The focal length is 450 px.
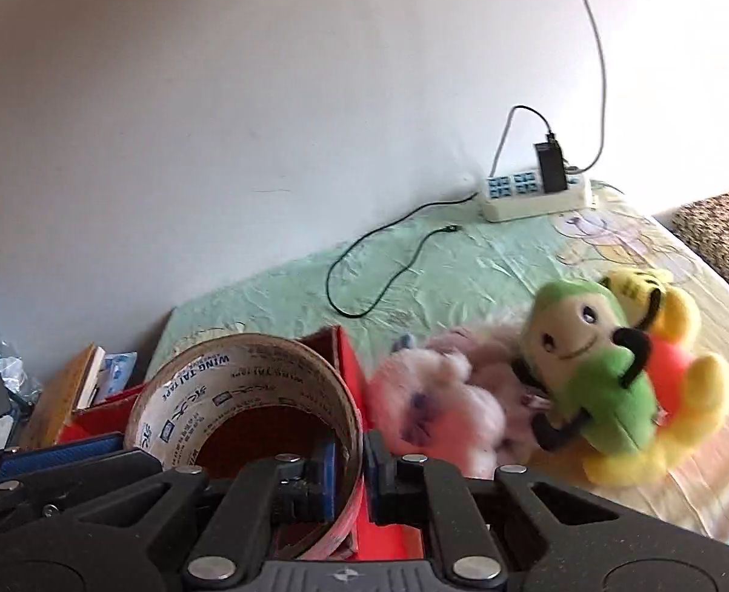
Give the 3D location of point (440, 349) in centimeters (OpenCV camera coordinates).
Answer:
(6.0, 4.2, 35.2)

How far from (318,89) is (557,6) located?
391mm

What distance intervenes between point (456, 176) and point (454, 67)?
0.17 metres

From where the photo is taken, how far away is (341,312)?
1.809 ft

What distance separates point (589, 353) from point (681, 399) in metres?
0.07

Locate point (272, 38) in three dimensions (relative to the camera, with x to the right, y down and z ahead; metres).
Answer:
(-0.123, -0.360, 0.546)

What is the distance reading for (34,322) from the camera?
72.0 cm

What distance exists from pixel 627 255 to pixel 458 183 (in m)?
0.30

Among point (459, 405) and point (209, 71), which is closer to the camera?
point (459, 405)

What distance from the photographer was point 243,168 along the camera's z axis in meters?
0.64

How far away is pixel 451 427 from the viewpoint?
0.828 ft

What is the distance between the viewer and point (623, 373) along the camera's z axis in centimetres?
21.6

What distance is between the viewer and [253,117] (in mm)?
605

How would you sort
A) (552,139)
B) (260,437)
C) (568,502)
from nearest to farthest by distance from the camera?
(568,502)
(260,437)
(552,139)

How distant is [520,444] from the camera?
0.24 m

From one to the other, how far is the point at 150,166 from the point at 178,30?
215 mm

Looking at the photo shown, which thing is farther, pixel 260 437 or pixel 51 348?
pixel 51 348

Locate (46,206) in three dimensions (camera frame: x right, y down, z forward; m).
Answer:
(-0.535, -0.162, 0.619)

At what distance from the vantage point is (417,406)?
28.0cm

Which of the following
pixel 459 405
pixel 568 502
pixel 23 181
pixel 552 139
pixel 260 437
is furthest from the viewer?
pixel 23 181

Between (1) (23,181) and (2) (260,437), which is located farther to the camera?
(1) (23,181)

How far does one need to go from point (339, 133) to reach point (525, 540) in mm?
633

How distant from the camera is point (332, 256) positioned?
0.68m
